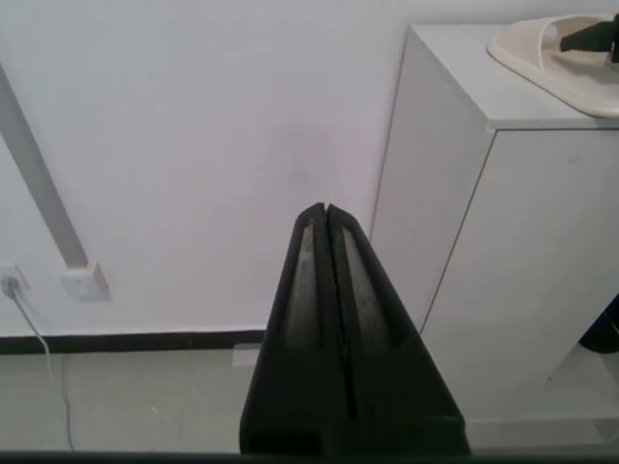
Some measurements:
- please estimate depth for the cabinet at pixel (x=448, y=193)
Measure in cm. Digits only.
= 49
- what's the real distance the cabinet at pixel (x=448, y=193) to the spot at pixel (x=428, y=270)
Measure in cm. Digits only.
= 11
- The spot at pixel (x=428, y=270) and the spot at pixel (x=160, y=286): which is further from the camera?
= spot at pixel (x=160, y=286)
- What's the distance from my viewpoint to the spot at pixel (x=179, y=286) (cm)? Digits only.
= 94
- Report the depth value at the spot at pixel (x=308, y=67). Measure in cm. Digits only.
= 64
